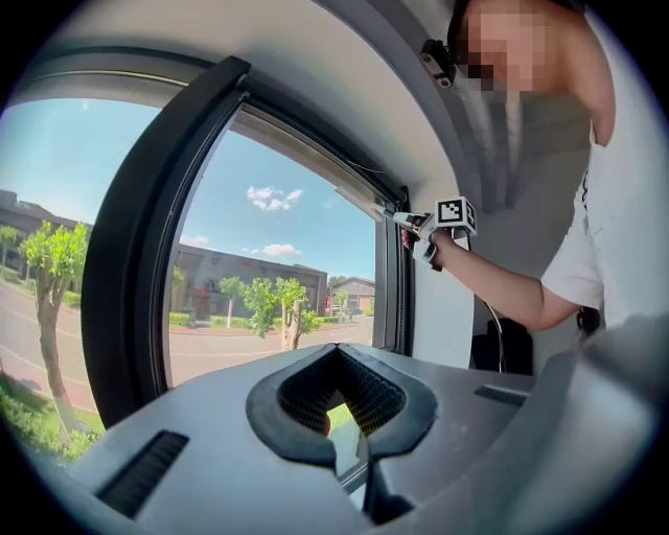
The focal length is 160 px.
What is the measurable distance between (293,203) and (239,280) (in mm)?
259

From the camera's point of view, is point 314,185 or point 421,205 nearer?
point 314,185

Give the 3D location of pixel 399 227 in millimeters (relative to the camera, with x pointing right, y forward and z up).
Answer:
(331, 755, 197)

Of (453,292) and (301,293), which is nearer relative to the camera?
(301,293)

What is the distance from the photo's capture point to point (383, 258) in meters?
0.775

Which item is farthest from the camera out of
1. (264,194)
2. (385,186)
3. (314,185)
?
(385,186)

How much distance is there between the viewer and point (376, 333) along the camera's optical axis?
70.5cm

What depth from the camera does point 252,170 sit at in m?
0.353

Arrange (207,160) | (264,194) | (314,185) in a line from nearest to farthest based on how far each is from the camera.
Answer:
(207,160)
(264,194)
(314,185)

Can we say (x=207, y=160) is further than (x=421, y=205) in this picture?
No

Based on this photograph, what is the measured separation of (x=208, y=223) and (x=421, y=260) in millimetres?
485

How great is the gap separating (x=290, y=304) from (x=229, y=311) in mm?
159

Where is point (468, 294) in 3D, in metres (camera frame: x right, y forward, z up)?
(0.545, 0.524, -0.114)

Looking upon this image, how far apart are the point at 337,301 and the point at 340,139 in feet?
1.869

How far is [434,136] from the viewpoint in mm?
464

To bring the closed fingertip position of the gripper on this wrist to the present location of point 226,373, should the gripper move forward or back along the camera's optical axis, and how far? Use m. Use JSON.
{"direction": "back", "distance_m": 0.050}

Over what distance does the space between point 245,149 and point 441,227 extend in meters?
0.519

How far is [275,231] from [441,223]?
15.53 inches

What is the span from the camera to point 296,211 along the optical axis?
1.453ft

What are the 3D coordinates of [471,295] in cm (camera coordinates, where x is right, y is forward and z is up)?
(55.4, 51.5, -11.7)

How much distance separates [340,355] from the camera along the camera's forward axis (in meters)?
0.097

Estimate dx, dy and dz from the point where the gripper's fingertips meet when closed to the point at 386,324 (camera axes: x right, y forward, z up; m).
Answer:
(0.238, 0.596, -0.224)

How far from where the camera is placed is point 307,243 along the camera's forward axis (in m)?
0.470

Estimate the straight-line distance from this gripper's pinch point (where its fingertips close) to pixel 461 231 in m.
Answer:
0.345

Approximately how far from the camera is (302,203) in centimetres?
45.7

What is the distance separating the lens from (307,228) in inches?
18.48

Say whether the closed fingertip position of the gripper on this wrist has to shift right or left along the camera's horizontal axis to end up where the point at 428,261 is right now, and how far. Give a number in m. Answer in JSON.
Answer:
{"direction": "right", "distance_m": 0.204}
